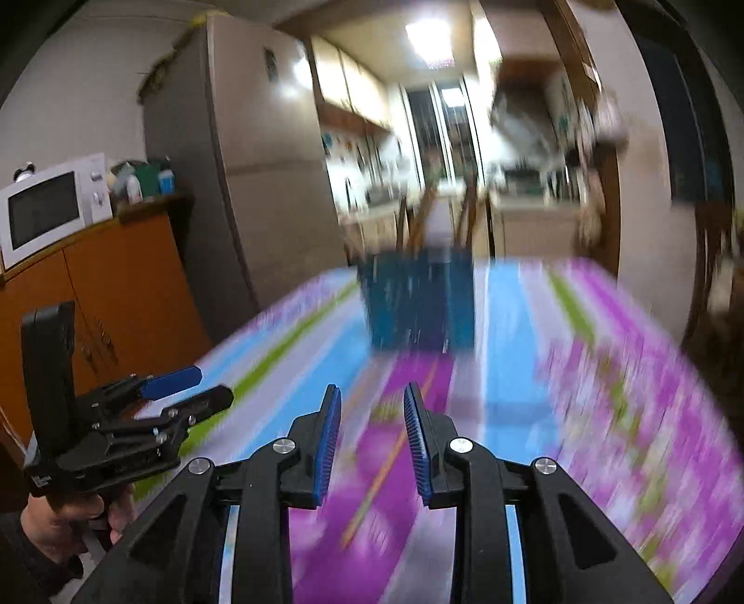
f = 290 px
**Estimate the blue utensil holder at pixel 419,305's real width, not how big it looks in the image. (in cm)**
about 14 cm

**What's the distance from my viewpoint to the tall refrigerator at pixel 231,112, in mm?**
about 651 mm

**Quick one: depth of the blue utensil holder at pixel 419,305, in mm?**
about 335 mm

